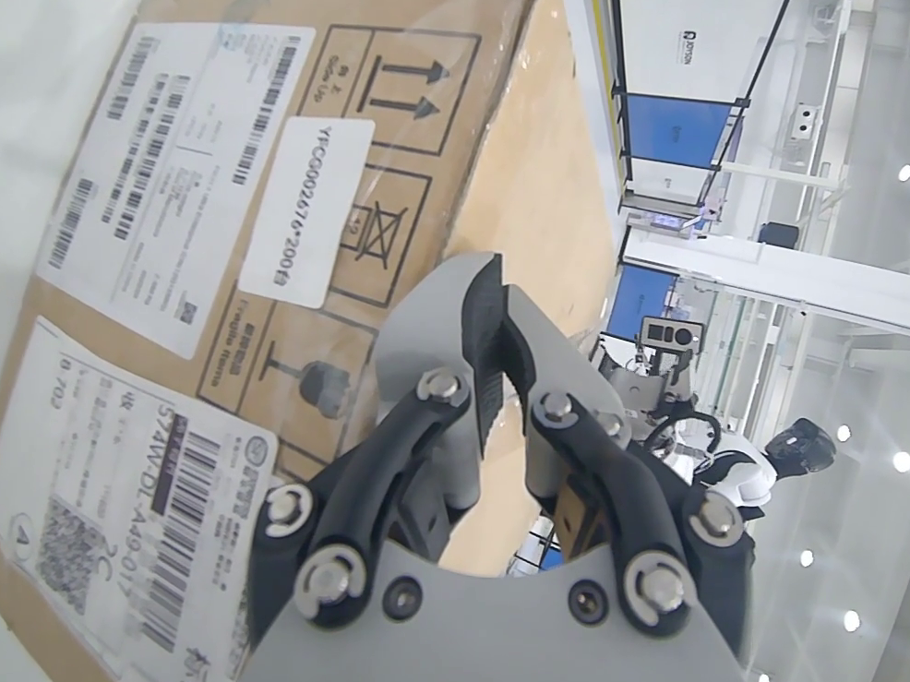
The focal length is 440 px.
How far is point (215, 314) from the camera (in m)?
0.118
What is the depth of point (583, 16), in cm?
256.2
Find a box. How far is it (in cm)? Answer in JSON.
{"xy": [292, 138], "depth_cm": 12.2}
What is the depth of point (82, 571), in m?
0.120
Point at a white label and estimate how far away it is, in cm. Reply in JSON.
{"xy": [140, 237], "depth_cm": 13.2}
